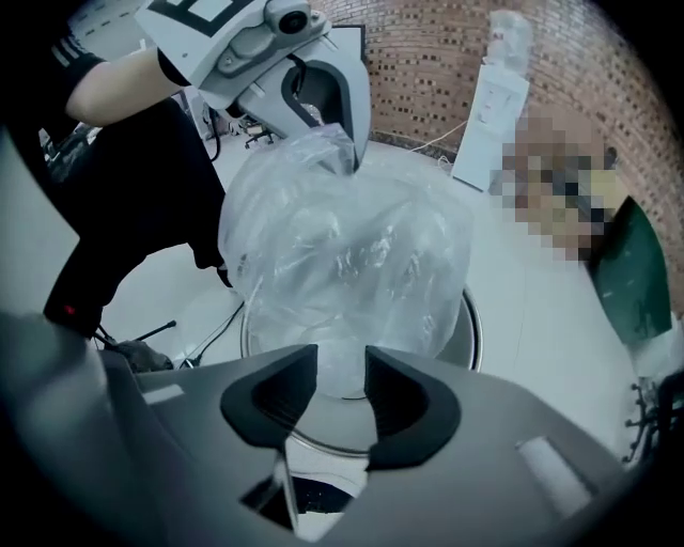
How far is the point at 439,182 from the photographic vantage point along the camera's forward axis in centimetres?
93.9

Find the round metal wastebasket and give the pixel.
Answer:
[470,334]

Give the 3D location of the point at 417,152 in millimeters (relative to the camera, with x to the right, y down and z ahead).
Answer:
(771, -1181, 1347)

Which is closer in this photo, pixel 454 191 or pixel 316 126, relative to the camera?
pixel 316 126

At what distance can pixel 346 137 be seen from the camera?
0.099 m

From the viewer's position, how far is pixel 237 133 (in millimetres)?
2916

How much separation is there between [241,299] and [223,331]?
0.118m

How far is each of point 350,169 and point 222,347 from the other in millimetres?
555

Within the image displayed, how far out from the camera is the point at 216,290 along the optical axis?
0.499 meters

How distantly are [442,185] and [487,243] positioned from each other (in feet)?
1.763

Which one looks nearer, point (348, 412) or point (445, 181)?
point (348, 412)

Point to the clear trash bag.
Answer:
[342, 247]

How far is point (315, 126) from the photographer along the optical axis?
0.302ft

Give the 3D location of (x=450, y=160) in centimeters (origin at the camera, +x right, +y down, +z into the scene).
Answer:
(102.4, -101.0, 117.9)

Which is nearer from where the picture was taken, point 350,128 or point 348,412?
point 350,128

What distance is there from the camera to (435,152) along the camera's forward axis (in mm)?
1231

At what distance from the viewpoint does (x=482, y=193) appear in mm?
893

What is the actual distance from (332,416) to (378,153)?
1728 mm

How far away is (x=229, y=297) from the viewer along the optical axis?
1.586 feet
